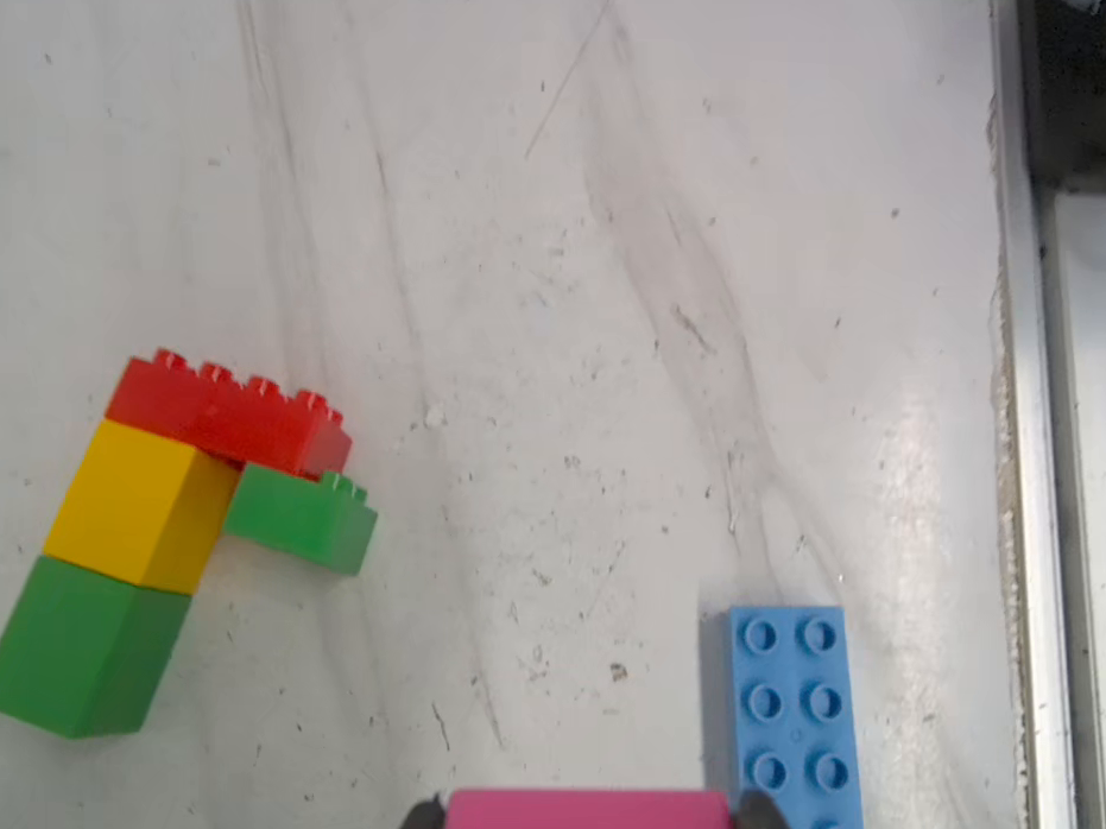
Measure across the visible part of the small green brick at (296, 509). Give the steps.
Physical size: about 4.1 cm
Edges: (237, 488), (372, 536)
Apparent size = sqrt((372 - 237)^2 + (536 - 488)^2) = 143 px
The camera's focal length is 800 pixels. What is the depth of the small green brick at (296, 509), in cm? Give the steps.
Distance = focal length * physical size / apparent size = 800 * 4.1 / 143 = 22.9 cm
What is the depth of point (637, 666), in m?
0.24
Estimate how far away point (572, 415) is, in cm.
26.1
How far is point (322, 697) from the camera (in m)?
0.24
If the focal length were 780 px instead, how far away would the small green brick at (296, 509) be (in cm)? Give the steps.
Distance = focal length * physical size / apparent size = 780 * 4.1 / 143 = 22.4 cm
